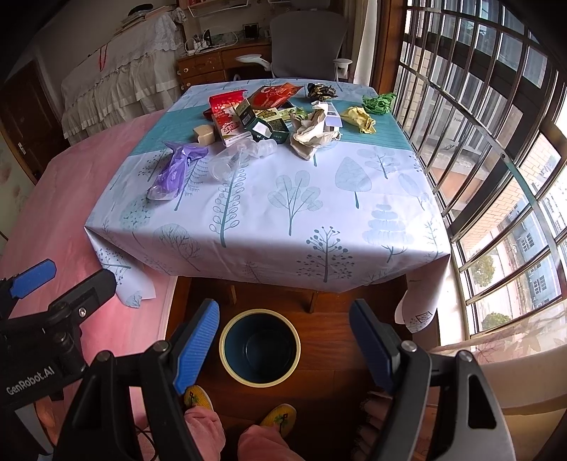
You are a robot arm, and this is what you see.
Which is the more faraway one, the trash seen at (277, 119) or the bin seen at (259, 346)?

The bin

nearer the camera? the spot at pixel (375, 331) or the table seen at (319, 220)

The spot at pixel (375, 331)

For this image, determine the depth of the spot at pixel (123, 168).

Around 0.383 m

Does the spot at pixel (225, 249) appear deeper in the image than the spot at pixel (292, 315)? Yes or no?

No

